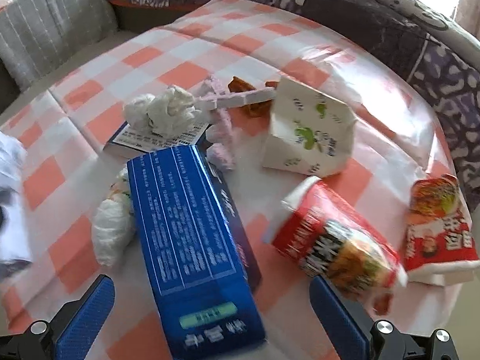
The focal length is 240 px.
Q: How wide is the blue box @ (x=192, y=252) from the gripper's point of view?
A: 58 millimetres
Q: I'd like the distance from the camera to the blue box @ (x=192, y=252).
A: Approximately 144 millimetres.
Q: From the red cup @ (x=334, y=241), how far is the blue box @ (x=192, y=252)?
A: Straight line: 87 millimetres.
